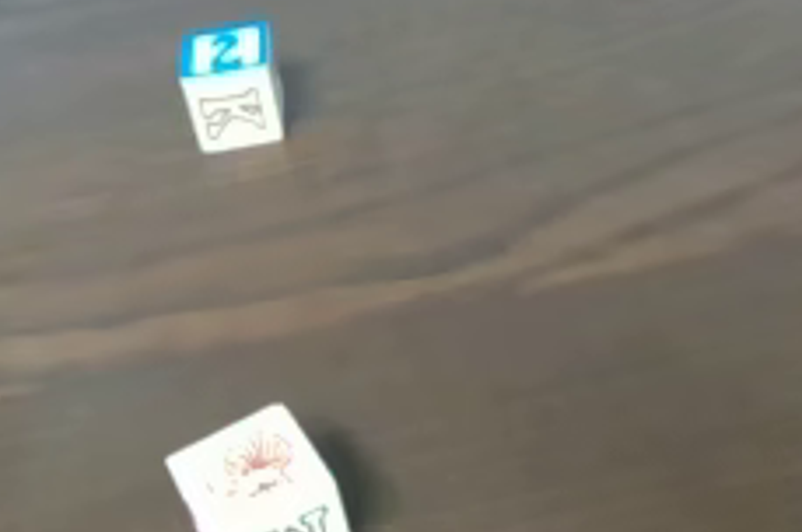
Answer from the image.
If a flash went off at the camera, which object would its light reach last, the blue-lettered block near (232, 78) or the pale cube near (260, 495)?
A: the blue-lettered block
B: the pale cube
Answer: A
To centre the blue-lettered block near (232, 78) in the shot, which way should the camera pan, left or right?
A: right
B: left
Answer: B
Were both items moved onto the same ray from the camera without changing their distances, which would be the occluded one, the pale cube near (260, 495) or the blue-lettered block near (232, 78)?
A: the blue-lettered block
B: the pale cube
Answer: A
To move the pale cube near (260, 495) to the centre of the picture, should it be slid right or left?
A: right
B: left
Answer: A
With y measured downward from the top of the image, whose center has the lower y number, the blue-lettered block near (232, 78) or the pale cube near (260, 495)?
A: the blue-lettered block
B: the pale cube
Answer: A
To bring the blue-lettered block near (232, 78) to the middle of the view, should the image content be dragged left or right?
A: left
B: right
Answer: B
